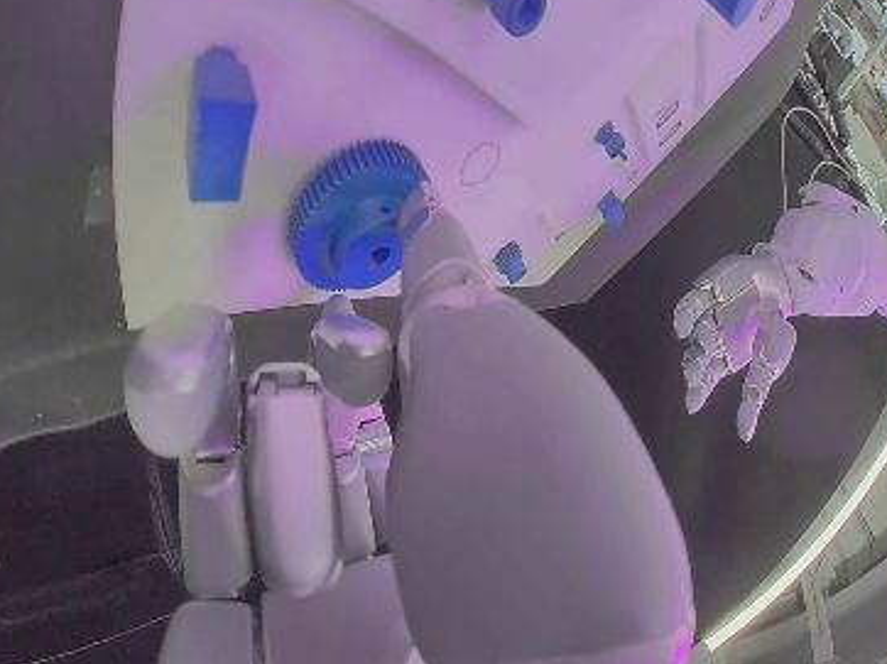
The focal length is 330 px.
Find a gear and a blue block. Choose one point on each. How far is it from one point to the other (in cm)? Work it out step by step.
Gear: at (358, 214), depth ~ 11.1 cm
Blue block: at (221, 123), depth ~ 5.1 cm
Gap in the image plane ~ 1.6 cm
Depth gap = 11.1 - 5.1 = 6.0 cm
Straight-line distance = sqrt(gap in the image plane**2 + depth gap**2) = sqrt(1.6**2 + 6.0**2) = 6.2 cm
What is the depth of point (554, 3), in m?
0.080
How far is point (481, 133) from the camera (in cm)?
13.3
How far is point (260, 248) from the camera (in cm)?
11.7
